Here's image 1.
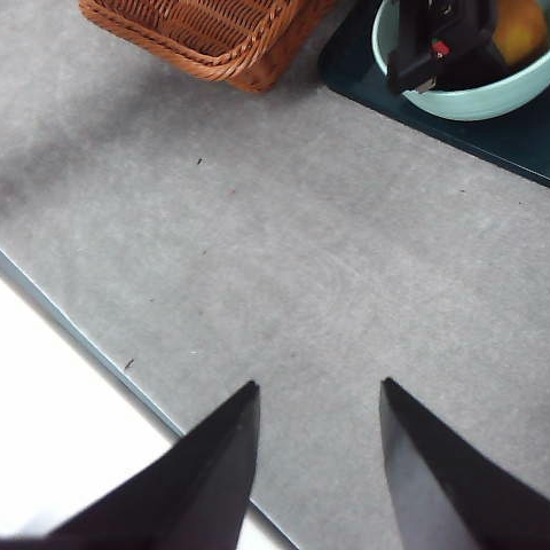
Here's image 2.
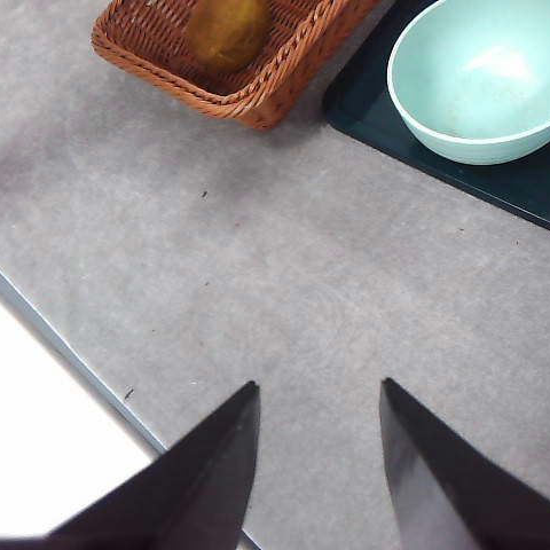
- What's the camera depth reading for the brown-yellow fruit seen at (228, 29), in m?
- ~0.397 meters
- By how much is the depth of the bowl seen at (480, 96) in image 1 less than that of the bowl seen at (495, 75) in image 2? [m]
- 0.091 meters
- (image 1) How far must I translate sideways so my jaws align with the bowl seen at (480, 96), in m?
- 0.085 meters to the right
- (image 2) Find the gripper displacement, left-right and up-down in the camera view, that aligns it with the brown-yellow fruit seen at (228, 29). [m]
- 0.068 meters to the left, 0.103 meters up
